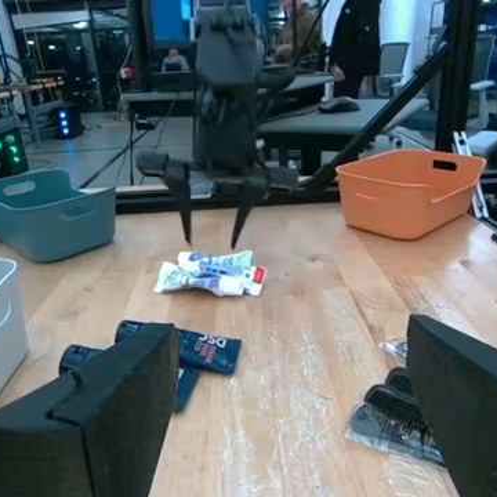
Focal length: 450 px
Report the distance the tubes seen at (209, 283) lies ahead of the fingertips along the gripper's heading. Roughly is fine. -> Around 34 cm to go.
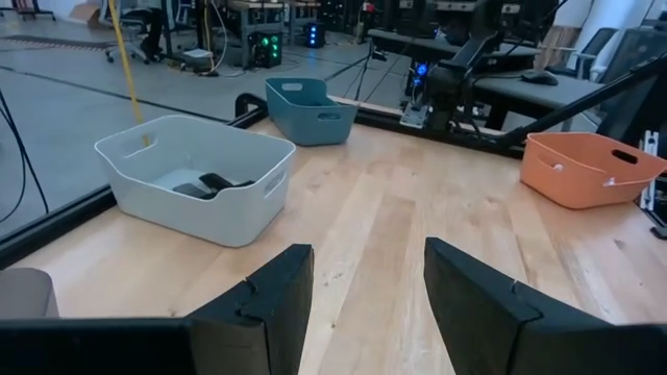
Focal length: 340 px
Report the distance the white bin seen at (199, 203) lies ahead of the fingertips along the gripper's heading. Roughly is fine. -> Around 22 cm to go.
